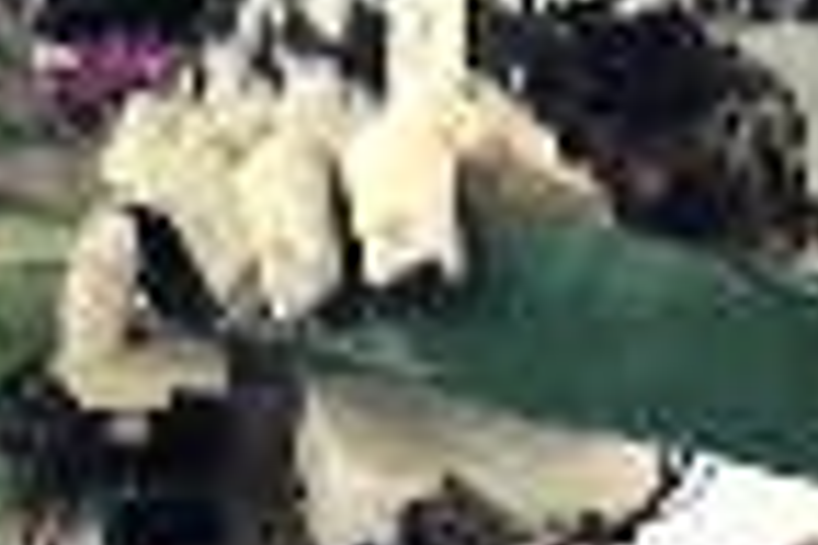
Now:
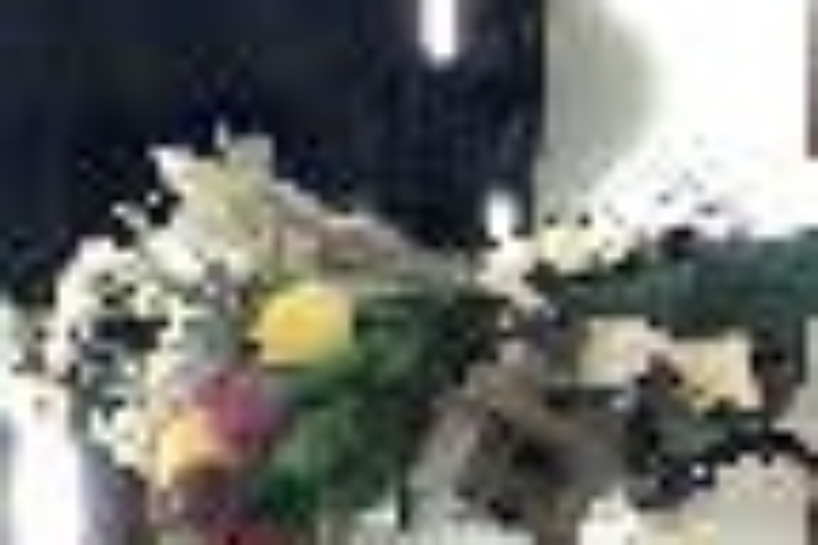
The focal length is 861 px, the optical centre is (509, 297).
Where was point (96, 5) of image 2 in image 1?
out of view
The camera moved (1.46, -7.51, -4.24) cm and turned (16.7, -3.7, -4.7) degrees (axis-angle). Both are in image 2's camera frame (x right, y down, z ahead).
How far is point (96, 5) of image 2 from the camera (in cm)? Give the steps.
In image 1: out of view, so can't triangulate
Depth ~ 277.0 cm
